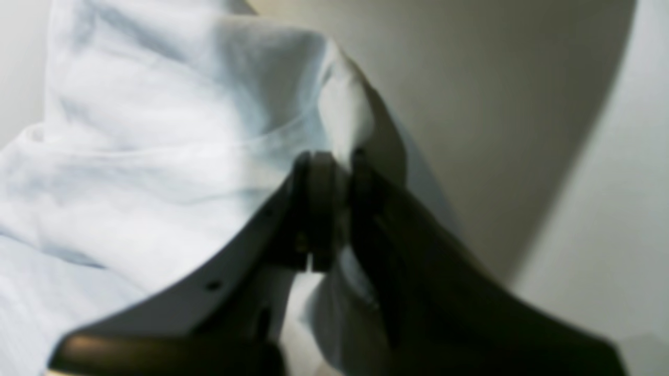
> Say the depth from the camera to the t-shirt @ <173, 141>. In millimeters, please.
Somewhere near 154 mm.
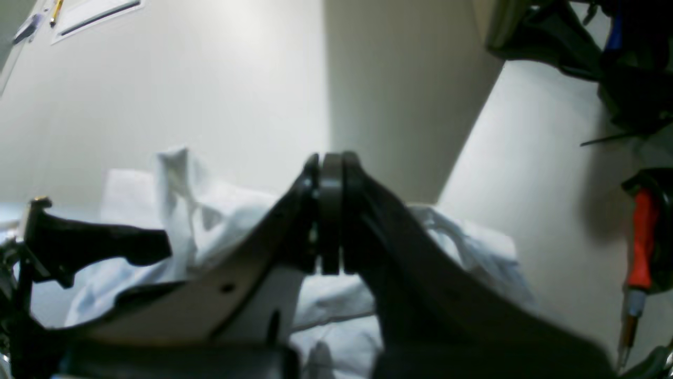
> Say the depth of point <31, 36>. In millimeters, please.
Somewhere near 532 mm.
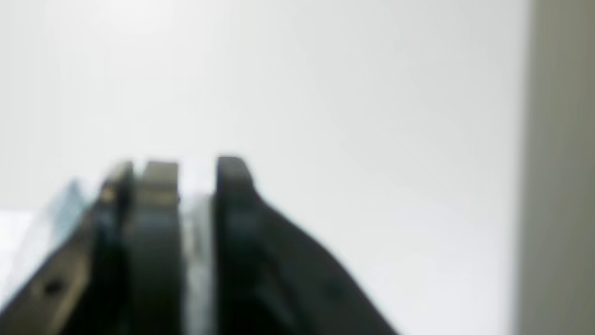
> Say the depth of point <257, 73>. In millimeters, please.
Somewhere near 366 mm.
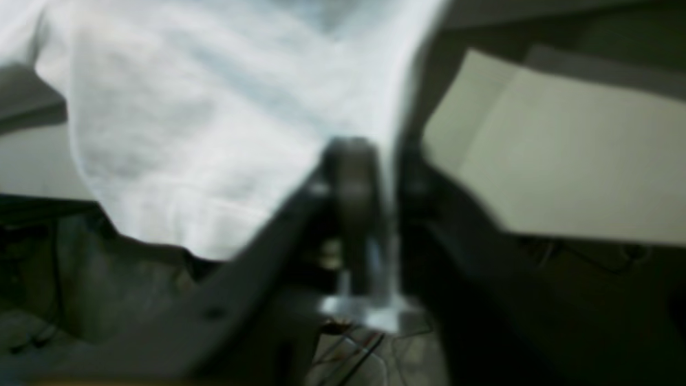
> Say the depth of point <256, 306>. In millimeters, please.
Somewhere near 62 mm.
